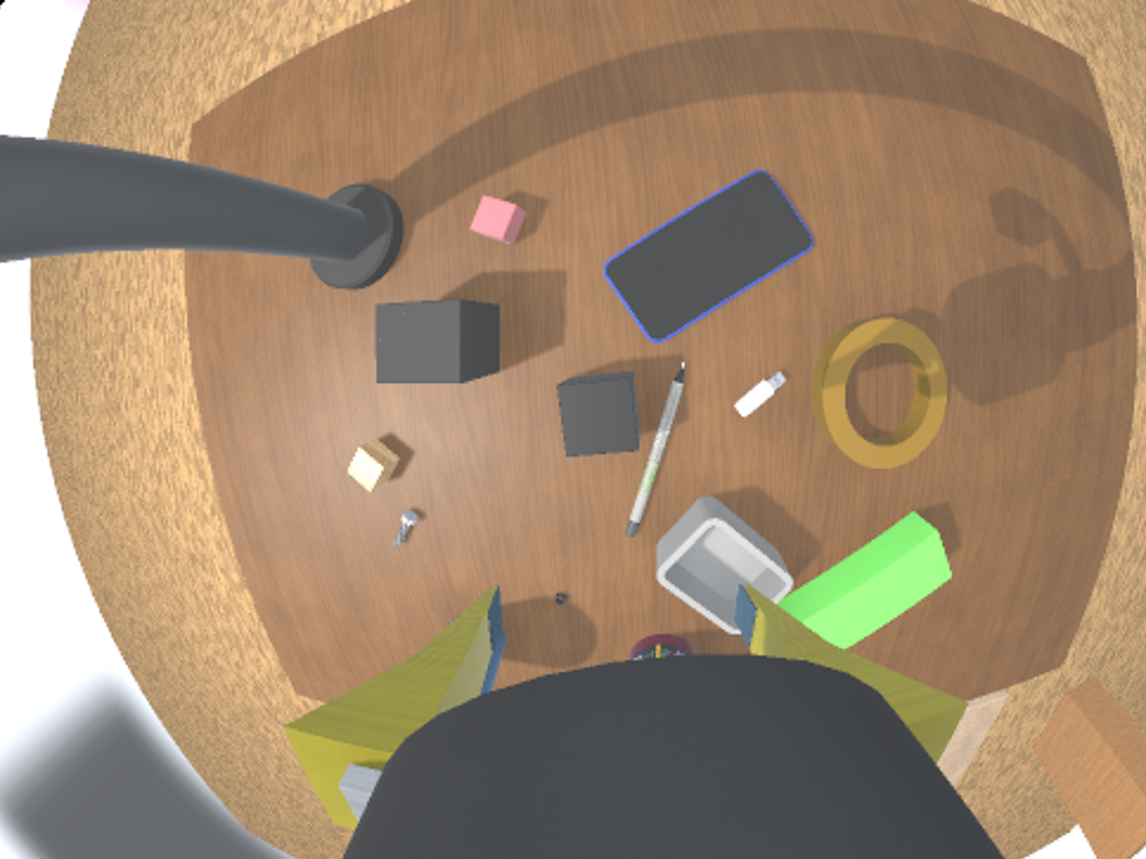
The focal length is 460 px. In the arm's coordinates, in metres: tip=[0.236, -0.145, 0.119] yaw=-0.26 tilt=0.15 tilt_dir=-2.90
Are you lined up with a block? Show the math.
Block: at (600, 415)
Going straight down, the gripper lands at: (641, 440)
Offset right in the picture ≈ -0.025 m
Offset up in the picture ≈ 0.027 m
Picture right, in the arm's axes = (cos(yaw), sin(yaw)) = (cos(-0.26), sin(-0.26)) = (0.966, -0.257)
Picture up, in the arm's axes = (-sin(yaw), cos(yaw)) = (0.257, 0.966)
Move = offset right × picture right + offset up × picture up = -0.025 × (0.966, -0.257) + 0.027 × (0.257, 0.966) = (-0.017, 0.033) m
New position = tip + move = (0.236, -0.145) + (-0.017, 0.033) = (0.219, -0.112) m
Distance to move = √((-0.017)² + 0.033²) = 0.037 m
Lined up (within 0.02 m)? 0.037 ≥ 0.02, so no
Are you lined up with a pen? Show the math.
Pen: at (657, 453)
Going straight down, the gripper lands at: (641, 440)
Offset right in the picture ≈ 0.012 m
Offset up in the picture ≈ -0.007 m
Picture right, in the arm's axes = (cos(yaw), sin(yaw)) = (cos(-0.26), sin(-0.26)) = (0.966, -0.257)
Picture up, in the arm's axes = (-sin(yaw), cos(yaw)) = (0.257, 0.966)
Move = offset right × picture right + offset up × picture up = 0.012 × (0.966, -0.257) + (-0.007) × (0.257, 0.966) = (0.010, -0.010) m
New position = tip + move = (0.236, -0.145) + (0.010, -0.010) = (0.246, -0.155) m
Distance to move = √(0.010² + (-0.010)²) = 0.014 m
Lined up (within 0.02 m)? 0.014 < 0.02, so yes
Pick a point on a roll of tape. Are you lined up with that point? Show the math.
Roll of tape: at (922, 403)
Going straight down, the gripper lands at: (641, 440)
Offset right in the picture ≈ 0.220 m
Offset up in the picture ≈ 0.041 m
Picture right, in the arm's axes = (cos(yaw), sin(yaw)) = (cos(-0.26), sin(-0.26)) = (0.966, -0.257)
Picture up, in the arm's axes = (-sin(yaw), cos(yaw)) = (0.257, 0.966)
Move = offset right × picture right + offset up × picture up = 0.220 × (0.966, -0.257) + 0.041 × (0.257, 0.966) = (0.223, -0.017) m
New position = tip + move = (0.236, -0.145) + (0.223, -0.017) = (0.459, -0.162) m
Distance to move = √(0.223² + (-0.017)²) = 0.224 m
Lined up (within 0.02 m)? 0.224 ≥ 0.02, so no
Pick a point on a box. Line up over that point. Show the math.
Box: at (436, 341)
Going straight down, the gripper lands at: (641, 440)
Offset right in the picture ≈ -0.121 m
Offset up in the picture ≈ 0.075 m
Picture right, in the arm's axes = (cos(yaw), sin(yaw)) = (cos(-0.26), sin(-0.26)) = (0.966, -0.257)
Picture up, in the arm's axes = (-sin(yaw), cos(yaw)) = (0.257, 0.966)
Move = offset right × picture right + offset up × picture up = -0.121 × (0.966, -0.257) + 0.075 × (0.257, 0.966) = (-0.098, 0.104) m
New position = tip + move = (0.236, -0.145) + (-0.098, 0.104) = (0.138, -0.041) m
Distance to move = √((-0.098)² + 0.104²) = 0.143 m
Lined up to begin with (within 0.02 m)? 0.143 ≥ 0.02, so no
